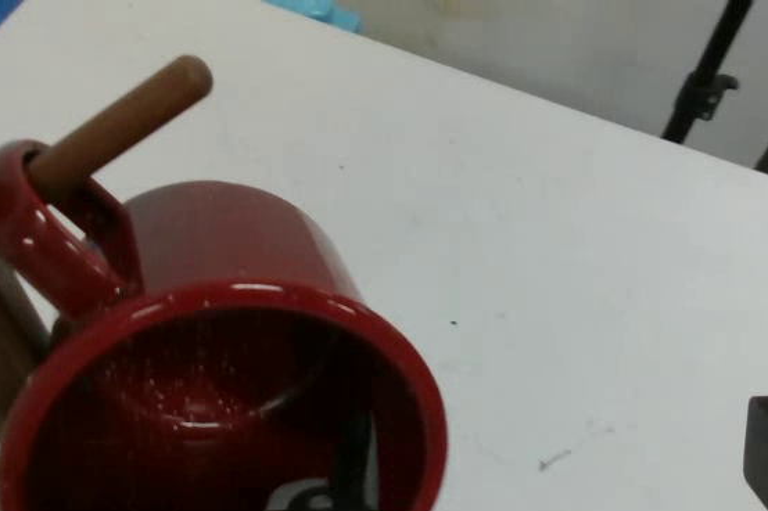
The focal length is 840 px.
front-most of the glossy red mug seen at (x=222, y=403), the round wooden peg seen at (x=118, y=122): The round wooden peg
